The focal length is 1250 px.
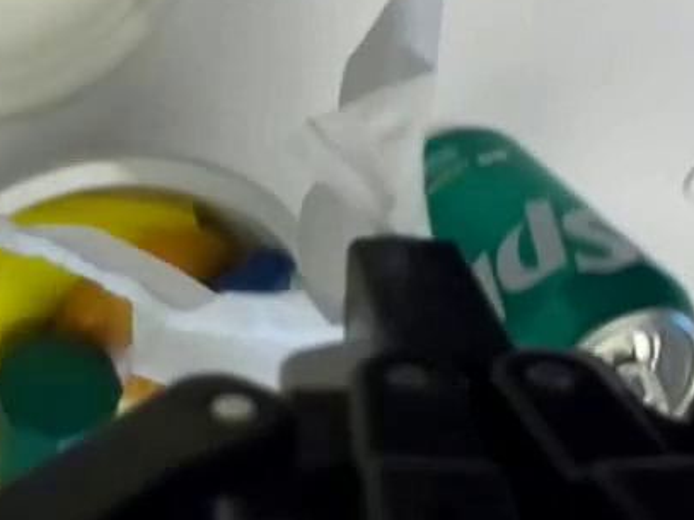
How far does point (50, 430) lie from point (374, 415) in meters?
0.259

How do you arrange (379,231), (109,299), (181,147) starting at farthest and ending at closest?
(181,147), (109,299), (379,231)

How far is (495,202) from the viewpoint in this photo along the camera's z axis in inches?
16.94

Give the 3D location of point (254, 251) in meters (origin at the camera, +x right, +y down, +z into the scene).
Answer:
(-0.031, -0.003, 0.410)

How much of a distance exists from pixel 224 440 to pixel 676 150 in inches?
17.06

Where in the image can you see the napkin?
(234, 335)

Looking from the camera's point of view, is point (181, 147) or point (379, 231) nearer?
point (379, 231)

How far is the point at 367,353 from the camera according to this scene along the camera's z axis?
0.466 ft

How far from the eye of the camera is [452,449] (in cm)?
11.8

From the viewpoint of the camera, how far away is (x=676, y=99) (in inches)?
20.05

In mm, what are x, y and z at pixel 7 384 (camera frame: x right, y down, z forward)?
(-102, 38, 368)

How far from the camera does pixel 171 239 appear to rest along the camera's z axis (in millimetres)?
399

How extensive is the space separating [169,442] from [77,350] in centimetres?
27.6

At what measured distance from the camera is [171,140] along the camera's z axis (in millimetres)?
433

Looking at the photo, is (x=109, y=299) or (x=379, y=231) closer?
(x=379, y=231)

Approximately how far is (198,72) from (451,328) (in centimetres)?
29.6

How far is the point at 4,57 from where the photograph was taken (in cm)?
39.3

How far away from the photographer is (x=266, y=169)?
45.4 centimetres
